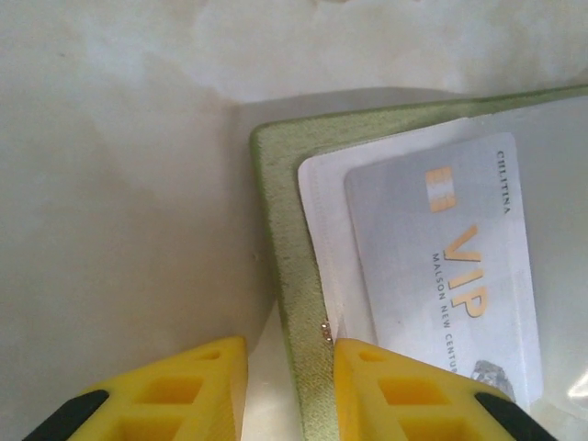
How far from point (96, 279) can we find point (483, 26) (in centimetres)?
13.6

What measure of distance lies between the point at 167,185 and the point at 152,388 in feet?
0.140

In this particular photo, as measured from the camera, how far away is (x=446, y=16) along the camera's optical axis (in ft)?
0.359

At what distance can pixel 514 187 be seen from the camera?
10.8 centimetres

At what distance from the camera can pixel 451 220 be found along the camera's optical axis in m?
0.100

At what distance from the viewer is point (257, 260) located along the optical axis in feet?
0.310

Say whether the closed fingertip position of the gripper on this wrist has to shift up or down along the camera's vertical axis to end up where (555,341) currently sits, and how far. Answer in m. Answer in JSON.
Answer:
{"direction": "down", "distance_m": 0.019}

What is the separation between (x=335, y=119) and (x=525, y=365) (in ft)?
0.324

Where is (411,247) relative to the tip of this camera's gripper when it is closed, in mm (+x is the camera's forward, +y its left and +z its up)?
(2, -32, 28)

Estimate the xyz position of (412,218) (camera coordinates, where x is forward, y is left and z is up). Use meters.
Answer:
(0.095, -0.033, 0.001)

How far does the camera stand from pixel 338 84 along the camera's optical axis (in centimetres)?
9.7

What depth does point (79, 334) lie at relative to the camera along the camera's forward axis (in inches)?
3.11

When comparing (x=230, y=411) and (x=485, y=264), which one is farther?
(x=485, y=264)

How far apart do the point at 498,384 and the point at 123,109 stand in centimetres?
12.9

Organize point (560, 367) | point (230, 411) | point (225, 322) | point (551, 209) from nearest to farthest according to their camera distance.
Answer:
1. point (230, 411)
2. point (225, 322)
3. point (551, 209)
4. point (560, 367)

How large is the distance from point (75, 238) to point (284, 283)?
1.86 inches

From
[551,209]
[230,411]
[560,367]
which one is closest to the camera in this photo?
[230,411]

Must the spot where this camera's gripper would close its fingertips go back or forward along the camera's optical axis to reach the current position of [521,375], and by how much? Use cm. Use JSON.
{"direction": "forward", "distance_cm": 2.0}

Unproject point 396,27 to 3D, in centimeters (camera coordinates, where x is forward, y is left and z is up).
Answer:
(10.2, -3.1, 5.6)

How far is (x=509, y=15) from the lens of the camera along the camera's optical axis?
12.0 cm

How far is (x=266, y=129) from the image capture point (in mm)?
83

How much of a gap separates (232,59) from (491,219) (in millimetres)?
84

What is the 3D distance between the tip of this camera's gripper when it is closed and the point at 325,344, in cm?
0.9

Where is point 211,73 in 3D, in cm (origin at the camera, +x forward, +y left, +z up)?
(8.3, 1.8, 3.5)

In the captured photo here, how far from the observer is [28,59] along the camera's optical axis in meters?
0.068

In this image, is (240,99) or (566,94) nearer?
(240,99)

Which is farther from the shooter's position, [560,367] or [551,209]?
[560,367]
